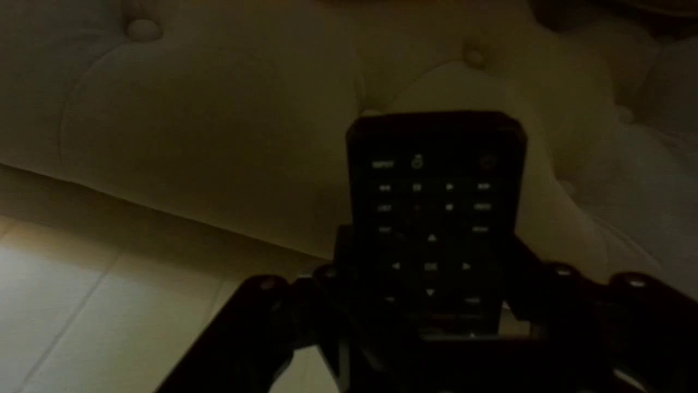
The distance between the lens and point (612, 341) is 11.6 centimetres.
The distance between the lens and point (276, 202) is 24.3 centimetres.
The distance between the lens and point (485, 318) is 15.7 centimetres.
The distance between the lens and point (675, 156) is 33.0 centimetres.
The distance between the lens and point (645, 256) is 27.5 centimetres.
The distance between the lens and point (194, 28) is 25.7 centimetres.
